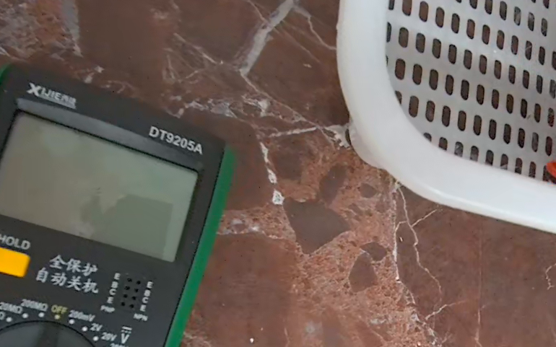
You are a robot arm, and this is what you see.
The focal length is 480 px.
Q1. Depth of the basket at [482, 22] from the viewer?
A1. 0.264 m

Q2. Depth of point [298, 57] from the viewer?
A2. 0.245 m

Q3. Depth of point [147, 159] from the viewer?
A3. 0.195 m

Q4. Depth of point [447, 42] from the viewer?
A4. 0.257 m

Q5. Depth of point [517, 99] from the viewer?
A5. 0.260 m

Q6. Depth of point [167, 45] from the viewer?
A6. 0.233 m

